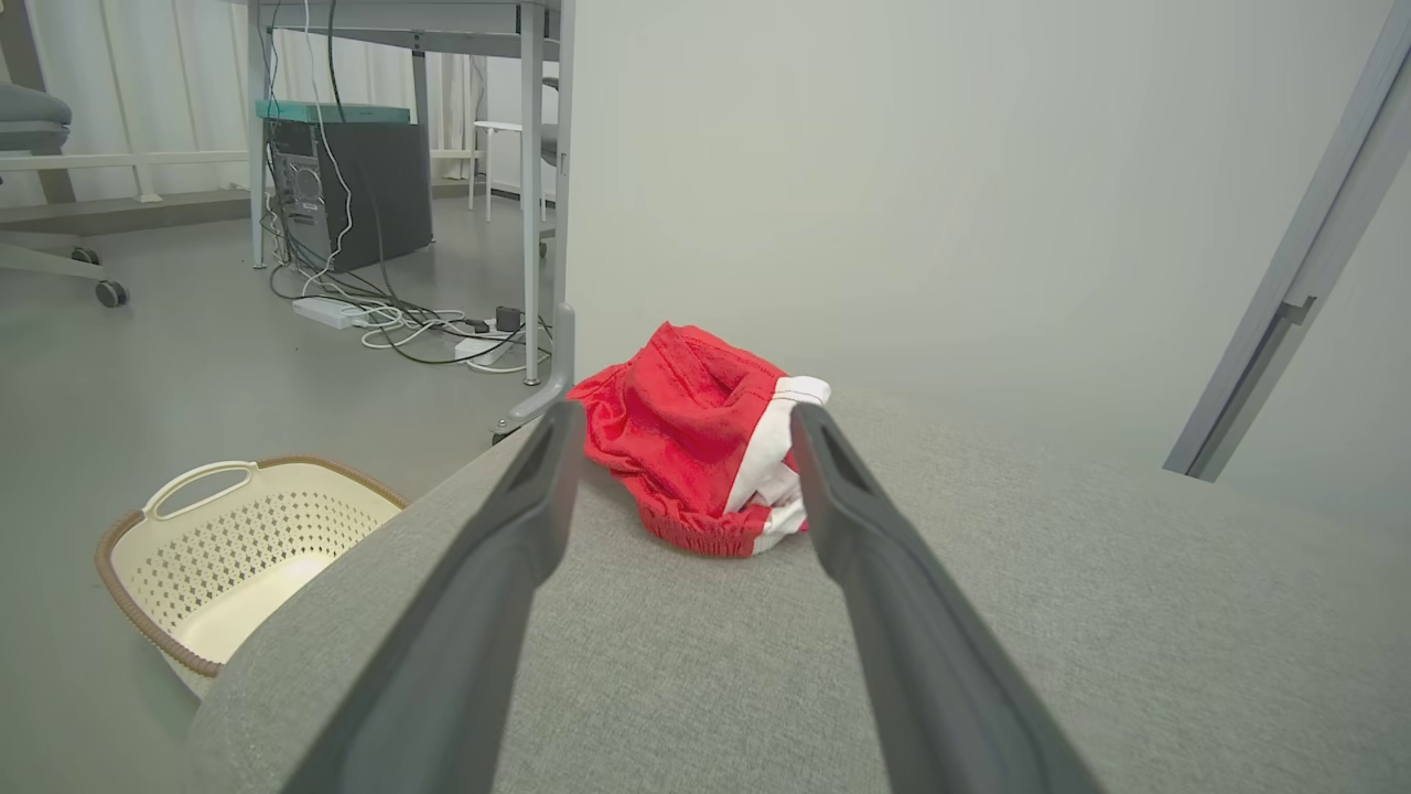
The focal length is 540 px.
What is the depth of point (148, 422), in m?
1.01
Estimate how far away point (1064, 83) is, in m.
0.62
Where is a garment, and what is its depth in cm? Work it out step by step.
Location: (706, 452)
Opposite edges: (656, 536), (735, 348)
Size in pixels = sqrt((735 - 656)**2 + (536 - 348)**2) = 204 px
True size ~ 12.1 cm
Distance from the camera = focal length * true size / size in pixels = 540 * 12.1 / 204 = 32.0 cm
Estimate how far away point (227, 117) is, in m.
2.24
